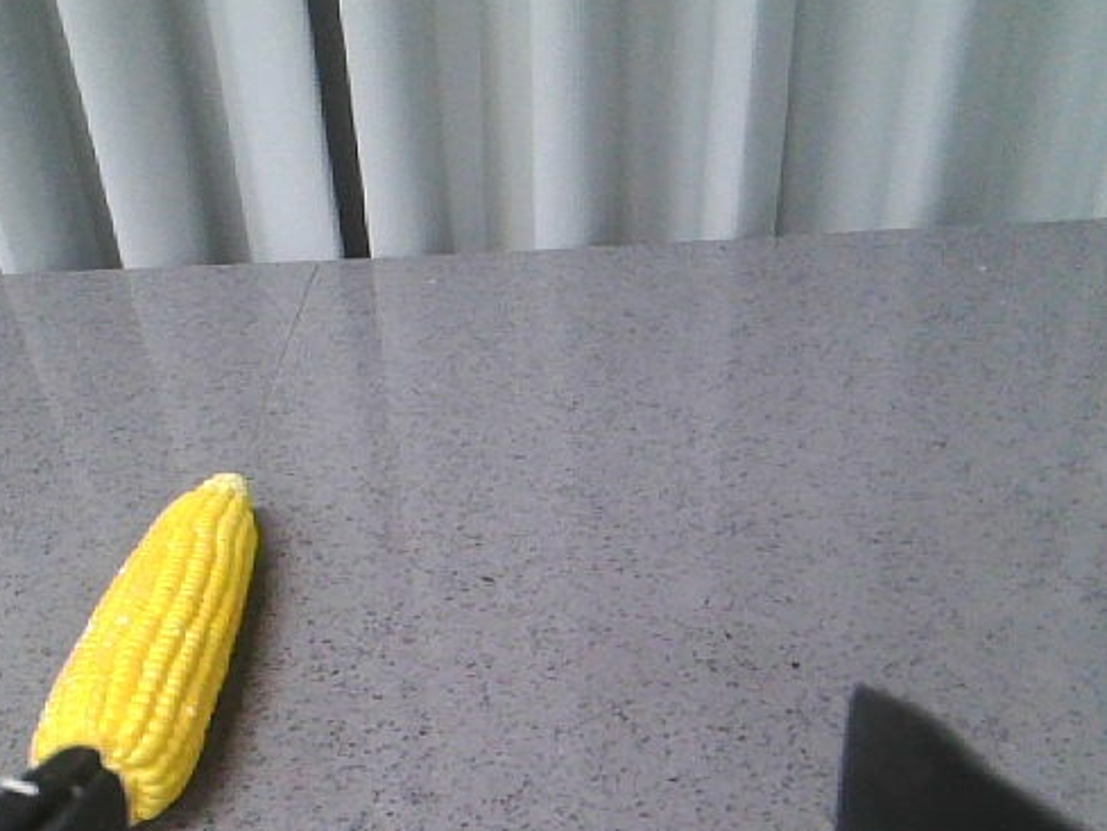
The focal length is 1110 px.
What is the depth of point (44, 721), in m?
0.346
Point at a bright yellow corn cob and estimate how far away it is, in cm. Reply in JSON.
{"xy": [141, 680], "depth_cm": 35.5}
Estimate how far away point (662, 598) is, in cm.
44.1
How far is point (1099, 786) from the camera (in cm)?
35.1
